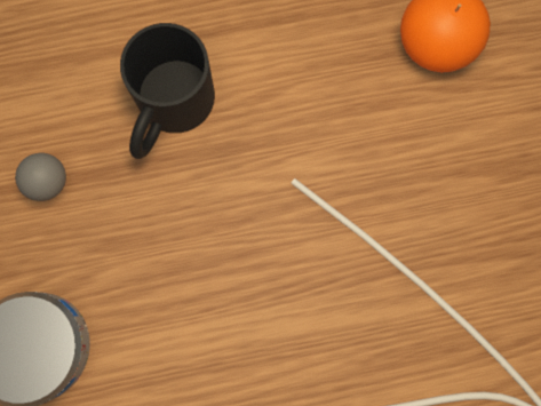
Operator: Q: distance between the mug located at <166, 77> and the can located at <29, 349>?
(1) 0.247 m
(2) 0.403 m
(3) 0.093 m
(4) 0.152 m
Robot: 1
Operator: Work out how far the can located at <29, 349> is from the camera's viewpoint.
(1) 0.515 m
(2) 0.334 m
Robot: 1
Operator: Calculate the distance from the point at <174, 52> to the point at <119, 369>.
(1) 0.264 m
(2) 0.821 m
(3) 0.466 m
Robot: 1
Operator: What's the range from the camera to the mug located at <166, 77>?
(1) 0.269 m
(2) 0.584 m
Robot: 2
